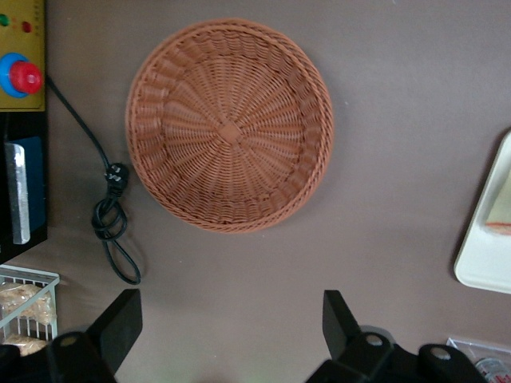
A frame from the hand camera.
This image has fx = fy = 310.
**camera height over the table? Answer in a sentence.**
The camera is at 0.487 m.

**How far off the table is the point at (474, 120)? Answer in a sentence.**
It's 0.000 m up.

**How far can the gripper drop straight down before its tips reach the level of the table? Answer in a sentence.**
The drop is 0.346 m.

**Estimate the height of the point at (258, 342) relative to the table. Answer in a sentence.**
It's 0.000 m up.

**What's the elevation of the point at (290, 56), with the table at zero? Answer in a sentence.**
Its height is 0.058 m.

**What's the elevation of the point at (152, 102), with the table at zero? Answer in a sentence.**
Its height is 0.027 m.

